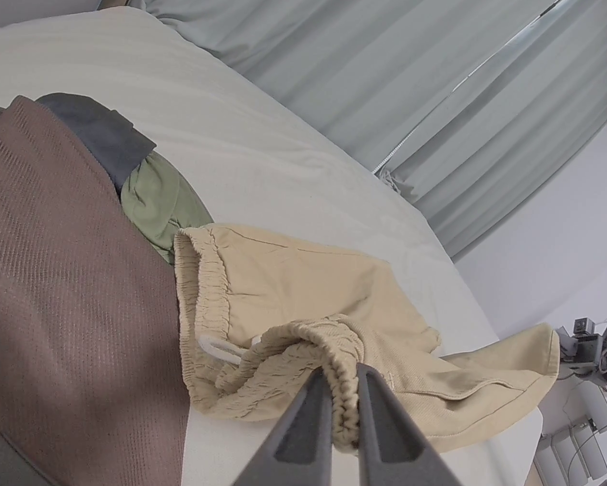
Given pixel (x=380, y=277) and pixel (x=173, y=352), return the one farther from the camera. -> Pixel (x=380, y=277).
distance camera pixel (x=220, y=74) -> 72.8 cm.
Depth estimate for pixel (x=408, y=320), please. -> 44.1 cm.
Could you work out the distance between pixel (x=373, y=266) and pixel (x=408, y=320)? -> 13.4 cm.
Please tell me the depth of pixel (x=506, y=296) as seen from the camera. -> 166.6 cm.
What is the Euclidean distance between pixel (x=220, y=74) and pixel (x=282, y=187)? -> 56.6 cm.
Is pixel (x=373, y=266) at less than 120 cm from the camera? -> Yes.
